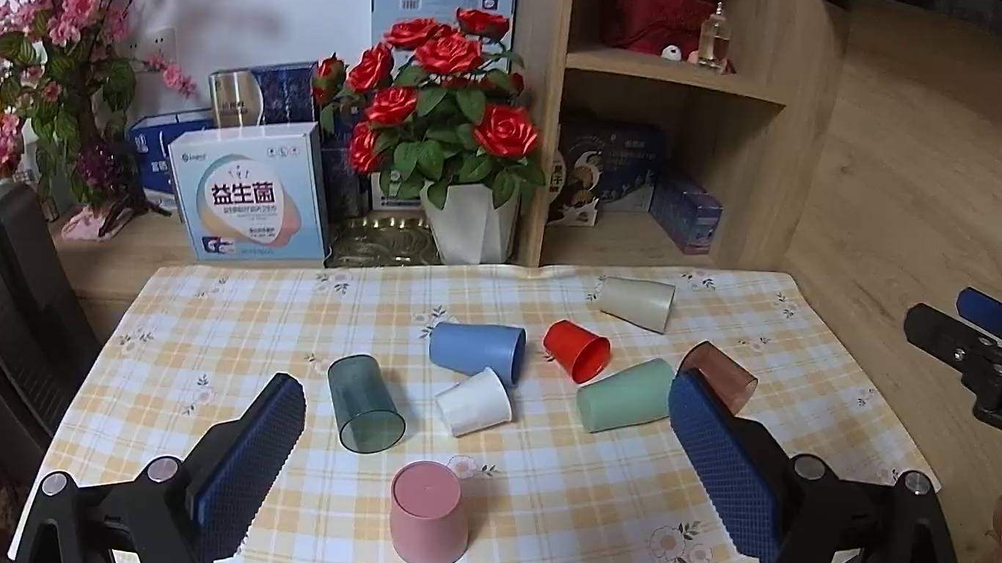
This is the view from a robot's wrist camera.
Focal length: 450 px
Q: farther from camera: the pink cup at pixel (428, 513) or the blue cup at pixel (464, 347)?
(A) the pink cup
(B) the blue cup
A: B
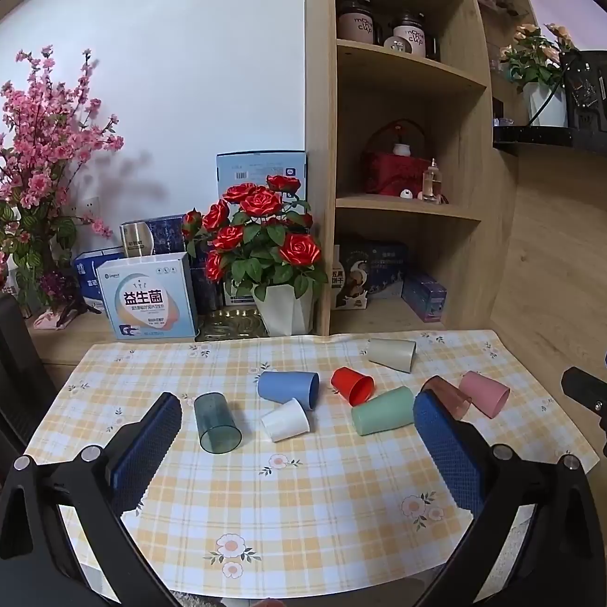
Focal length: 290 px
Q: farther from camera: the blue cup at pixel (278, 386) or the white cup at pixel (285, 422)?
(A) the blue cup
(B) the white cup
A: A
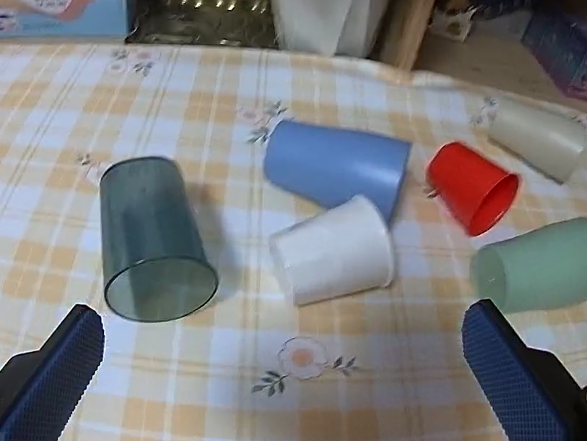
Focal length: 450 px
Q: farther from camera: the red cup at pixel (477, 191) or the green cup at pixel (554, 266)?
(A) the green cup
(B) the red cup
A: B
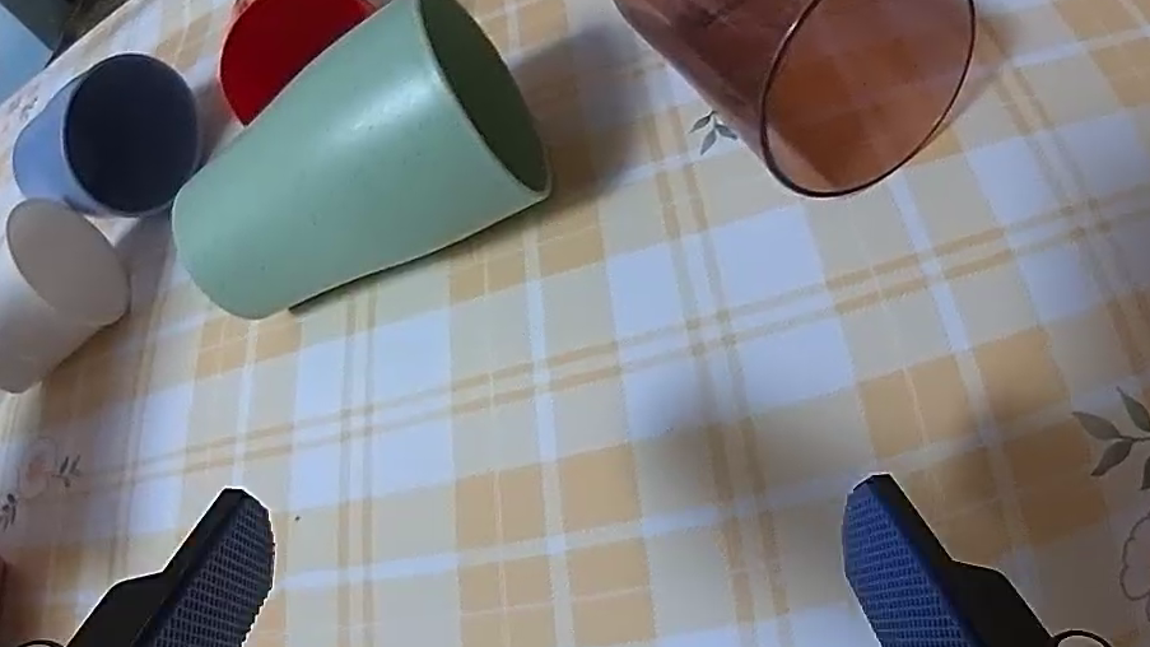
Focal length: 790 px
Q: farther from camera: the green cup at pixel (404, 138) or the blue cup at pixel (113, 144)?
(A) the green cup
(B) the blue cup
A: B
